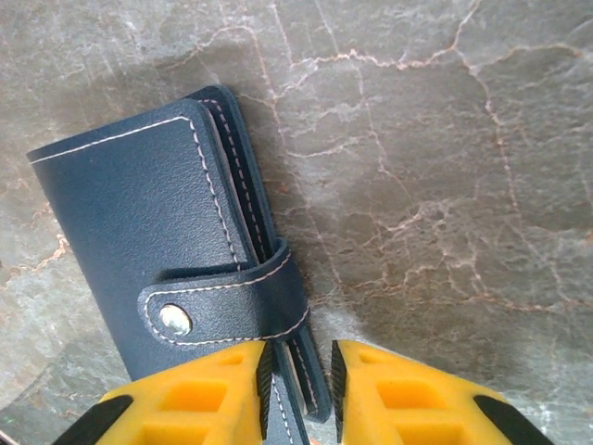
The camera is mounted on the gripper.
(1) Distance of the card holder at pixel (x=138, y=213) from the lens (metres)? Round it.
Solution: Maybe 0.09 metres.
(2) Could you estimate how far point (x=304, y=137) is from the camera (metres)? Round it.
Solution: I'd say 0.09 metres.
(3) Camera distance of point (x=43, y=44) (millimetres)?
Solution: Its depth is about 115 millimetres.
